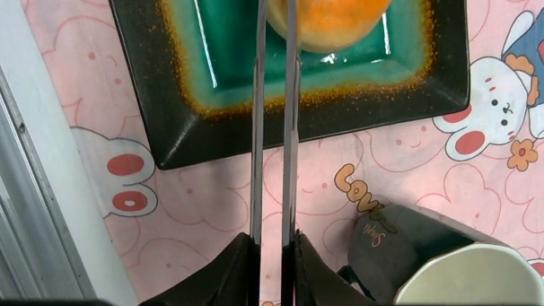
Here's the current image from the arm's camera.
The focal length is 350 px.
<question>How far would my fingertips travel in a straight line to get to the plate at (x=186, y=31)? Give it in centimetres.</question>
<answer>14.8 cm.</answer>
